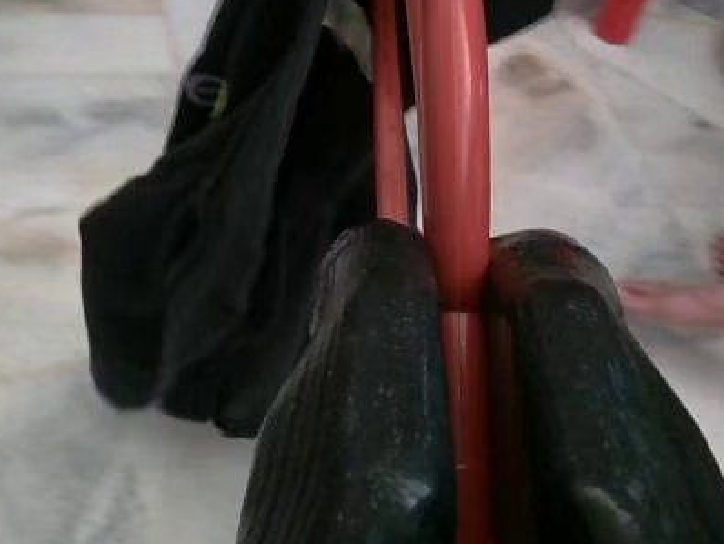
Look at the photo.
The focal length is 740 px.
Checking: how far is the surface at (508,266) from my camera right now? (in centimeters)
8.3 cm
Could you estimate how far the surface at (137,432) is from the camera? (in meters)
0.824 m
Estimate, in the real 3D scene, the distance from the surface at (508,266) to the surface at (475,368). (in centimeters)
1.3 cm
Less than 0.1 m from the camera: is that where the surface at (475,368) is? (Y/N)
Y
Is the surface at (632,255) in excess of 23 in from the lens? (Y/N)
Y
